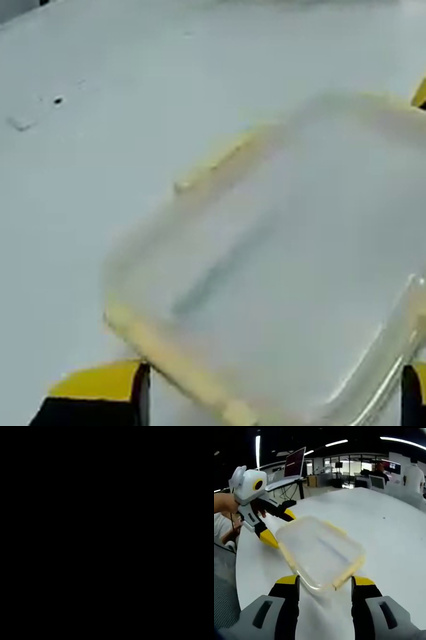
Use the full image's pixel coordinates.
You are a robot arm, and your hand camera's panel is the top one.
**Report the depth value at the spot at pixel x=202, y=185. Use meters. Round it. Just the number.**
0.18

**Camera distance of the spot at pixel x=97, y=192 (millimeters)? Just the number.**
285

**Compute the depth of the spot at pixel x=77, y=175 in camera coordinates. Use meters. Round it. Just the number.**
0.30

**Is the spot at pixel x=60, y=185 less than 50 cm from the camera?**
yes

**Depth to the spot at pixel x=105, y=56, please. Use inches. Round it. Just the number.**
19

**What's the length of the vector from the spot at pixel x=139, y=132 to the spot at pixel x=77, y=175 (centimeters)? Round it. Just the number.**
7

